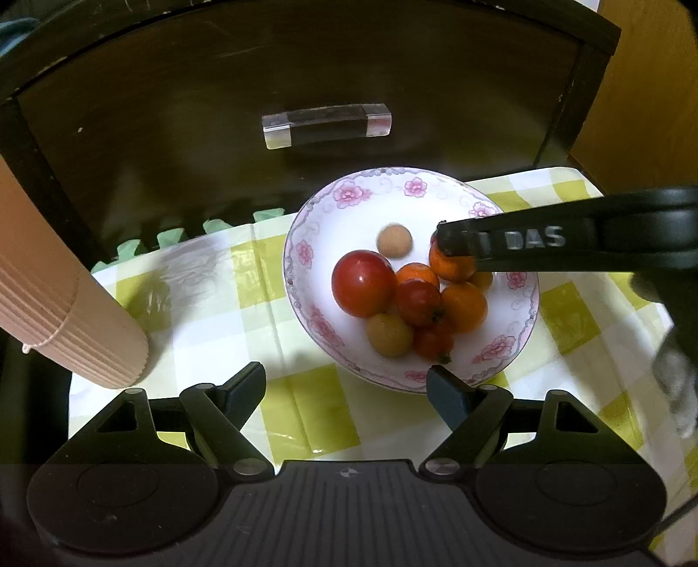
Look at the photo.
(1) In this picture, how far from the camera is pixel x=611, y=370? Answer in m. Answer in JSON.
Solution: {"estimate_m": 0.210}
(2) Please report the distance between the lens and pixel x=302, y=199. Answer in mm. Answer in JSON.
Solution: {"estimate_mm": 281}
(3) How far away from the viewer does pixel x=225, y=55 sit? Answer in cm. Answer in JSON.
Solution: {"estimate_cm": 15.4}
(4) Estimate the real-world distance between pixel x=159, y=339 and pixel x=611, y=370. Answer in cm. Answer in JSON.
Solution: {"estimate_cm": 37.5}
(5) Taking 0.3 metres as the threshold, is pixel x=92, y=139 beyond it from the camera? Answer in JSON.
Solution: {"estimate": false}
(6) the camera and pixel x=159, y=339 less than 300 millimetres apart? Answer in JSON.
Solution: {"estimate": true}
